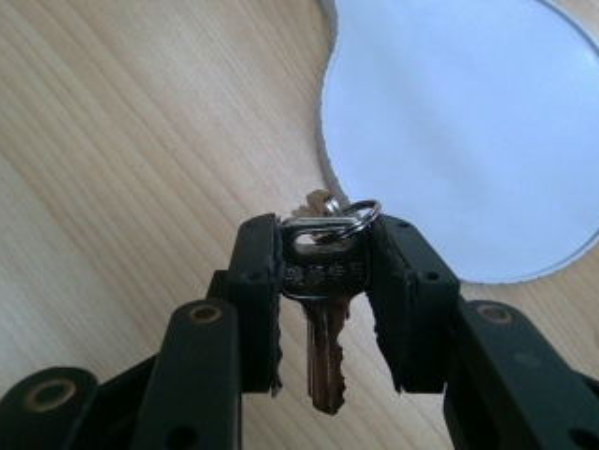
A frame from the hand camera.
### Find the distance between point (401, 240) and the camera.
3.5in.

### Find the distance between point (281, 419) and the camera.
7.6in.

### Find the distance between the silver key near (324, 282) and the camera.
3.9in.

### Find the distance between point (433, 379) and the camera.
3.1in.

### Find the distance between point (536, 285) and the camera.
8.5in.

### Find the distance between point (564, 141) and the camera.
8.6in.

